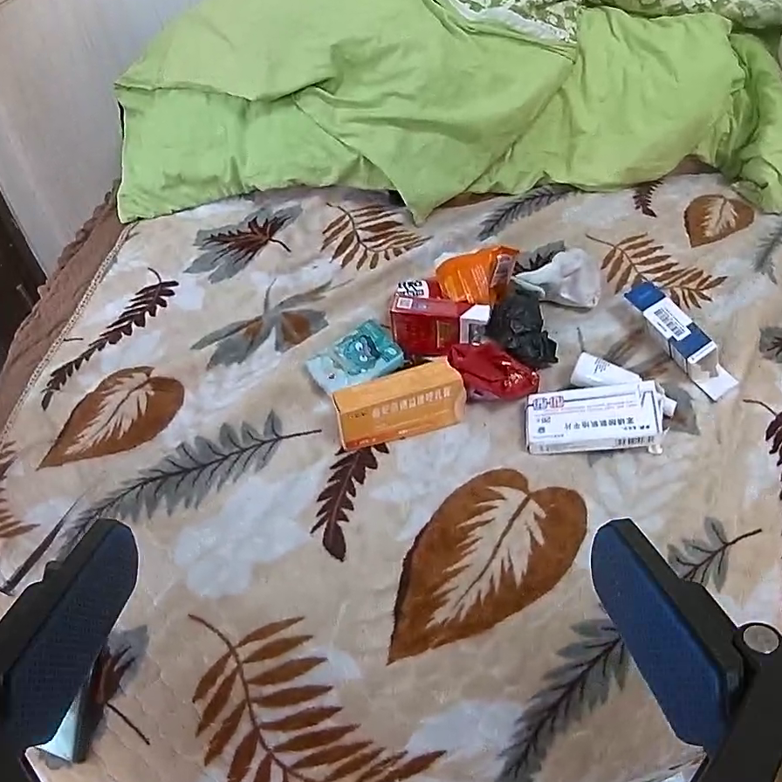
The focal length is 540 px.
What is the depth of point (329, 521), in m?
0.393
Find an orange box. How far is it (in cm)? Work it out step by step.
Position in the image: (423, 398)
Edge pixels: (338, 420), (464, 387)
Span in the image = √((464 − 338)² + (420 − 387)²) = 130 px
Actual span ≈ 10.5 cm
Depth = focal length × actual span ÷ span in the image = 540 × 10.5 ÷ 130 = 43.6 cm
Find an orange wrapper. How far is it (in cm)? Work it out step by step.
Position in the image: (477, 276)
Edge pixels: (438, 266), (509, 278)
Span in the image = √((509 − 438)² + (278 − 266)²) = 72 px
Actual span ≈ 6.8 cm
Depth = focal length × actual span ÷ span in the image = 540 × 6.8 ÷ 72 = 51.0 cm
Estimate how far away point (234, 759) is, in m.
0.277
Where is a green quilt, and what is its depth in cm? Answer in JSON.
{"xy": [434, 64], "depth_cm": 60.6}
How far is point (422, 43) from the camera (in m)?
0.606
